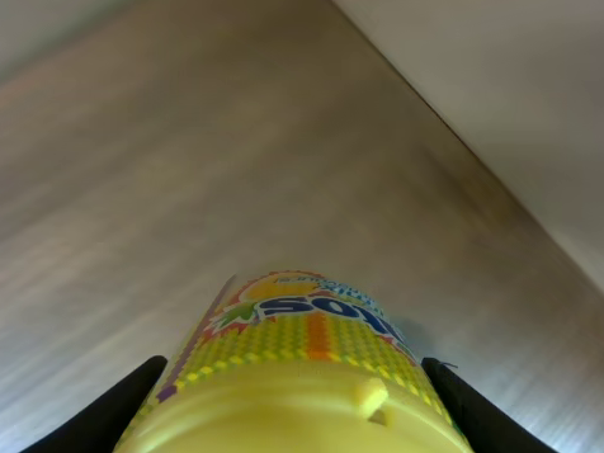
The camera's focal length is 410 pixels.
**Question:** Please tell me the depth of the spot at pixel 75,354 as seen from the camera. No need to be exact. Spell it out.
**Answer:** Three hundred twenty-eight millimetres.

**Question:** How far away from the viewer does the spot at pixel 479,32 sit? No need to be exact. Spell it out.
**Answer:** Two hundred ninety-seven millimetres.

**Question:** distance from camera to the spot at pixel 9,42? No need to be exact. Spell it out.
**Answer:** Three hundred fifty-three millimetres.

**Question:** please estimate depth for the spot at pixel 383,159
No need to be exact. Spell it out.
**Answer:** Three hundred ninety millimetres.

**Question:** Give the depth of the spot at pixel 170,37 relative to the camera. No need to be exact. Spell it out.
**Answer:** Three hundred ninety-three millimetres.

